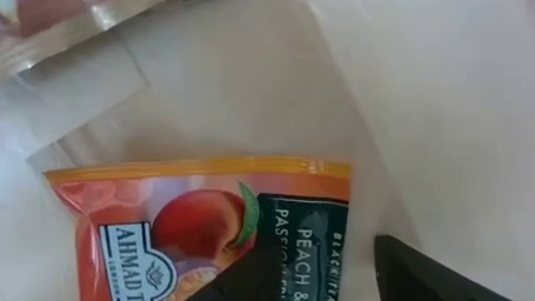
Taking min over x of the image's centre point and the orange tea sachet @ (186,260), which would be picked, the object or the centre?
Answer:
the object
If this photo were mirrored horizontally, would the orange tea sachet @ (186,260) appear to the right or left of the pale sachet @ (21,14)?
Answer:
left
